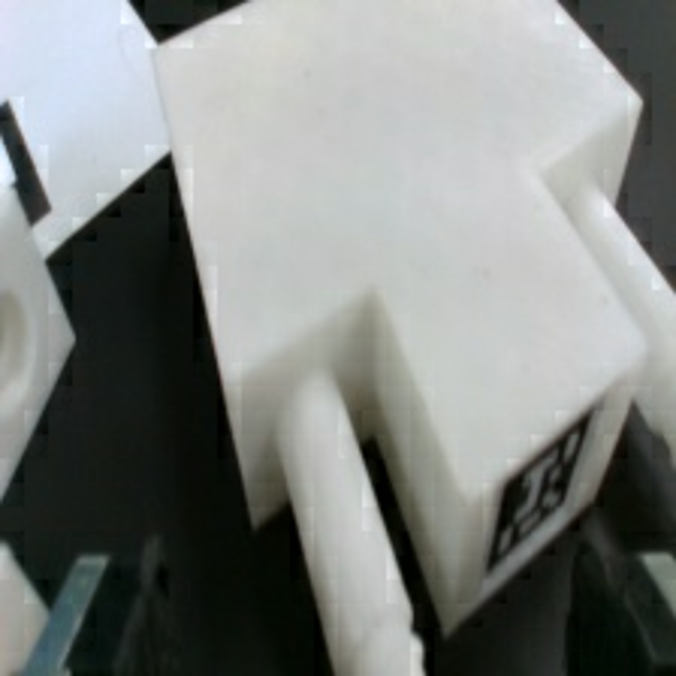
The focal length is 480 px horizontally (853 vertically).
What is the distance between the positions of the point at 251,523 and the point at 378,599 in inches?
1.54

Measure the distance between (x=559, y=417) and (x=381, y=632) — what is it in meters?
0.036

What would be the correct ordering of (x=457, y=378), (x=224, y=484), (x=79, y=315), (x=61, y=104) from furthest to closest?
(x=61, y=104)
(x=79, y=315)
(x=224, y=484)
(x=457, y=378)

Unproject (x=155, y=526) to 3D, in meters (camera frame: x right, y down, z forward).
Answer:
(-0.043, 0.025, 0.109)

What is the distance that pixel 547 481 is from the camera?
89 millimetres

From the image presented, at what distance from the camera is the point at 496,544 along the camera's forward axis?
90 mm

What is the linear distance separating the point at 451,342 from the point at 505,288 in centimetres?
1.3

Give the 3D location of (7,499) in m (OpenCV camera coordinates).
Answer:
(-0.080, 0.022, 0.113)

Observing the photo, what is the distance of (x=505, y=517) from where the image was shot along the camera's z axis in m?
0.087

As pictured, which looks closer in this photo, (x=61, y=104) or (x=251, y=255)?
(x=251, y=255)

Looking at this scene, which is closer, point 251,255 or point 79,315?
point 251,255

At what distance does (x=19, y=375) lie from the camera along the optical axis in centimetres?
11.6

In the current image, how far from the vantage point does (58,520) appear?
0.363 ft

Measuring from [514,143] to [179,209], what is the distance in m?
0.099

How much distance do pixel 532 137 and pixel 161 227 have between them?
106mm

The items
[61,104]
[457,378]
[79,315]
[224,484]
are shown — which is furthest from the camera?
[61,104]

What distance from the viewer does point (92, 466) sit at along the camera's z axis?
116mm

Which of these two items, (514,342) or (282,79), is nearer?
(514,342)

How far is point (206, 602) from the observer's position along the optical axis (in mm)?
102

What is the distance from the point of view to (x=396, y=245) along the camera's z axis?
0.316 ft

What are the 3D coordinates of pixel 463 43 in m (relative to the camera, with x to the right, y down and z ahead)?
(0.030, -0.041, 0.120)

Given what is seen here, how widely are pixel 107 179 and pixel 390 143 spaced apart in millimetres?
100

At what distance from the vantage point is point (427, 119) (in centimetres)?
11.0
